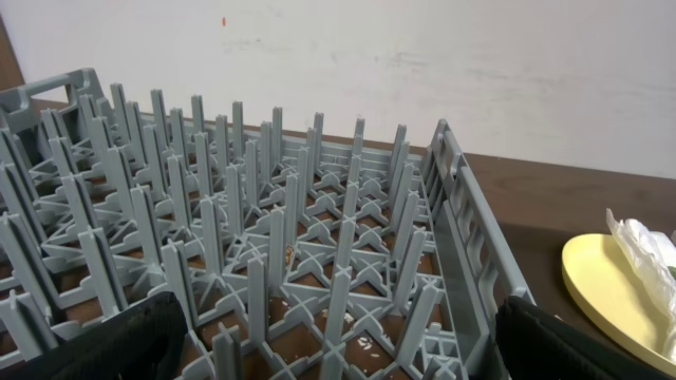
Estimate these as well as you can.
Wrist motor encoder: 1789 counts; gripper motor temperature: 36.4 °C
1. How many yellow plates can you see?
You can see one yellow plate.
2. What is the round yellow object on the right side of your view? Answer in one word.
Plate
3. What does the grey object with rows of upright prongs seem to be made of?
It seems to be made of plastic.
4. Seen from the camera, which is farther off, the surface at <51, 153> or the rack at pixel <364, 343>?
the surface at <51, 153>
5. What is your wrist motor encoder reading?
Your wrist motor encoder reads 1789 counts.
6. Compare the depth of the surface at <464, 281> and the surface at <593, 171>. Which is farther?
the surface at <593, 171>
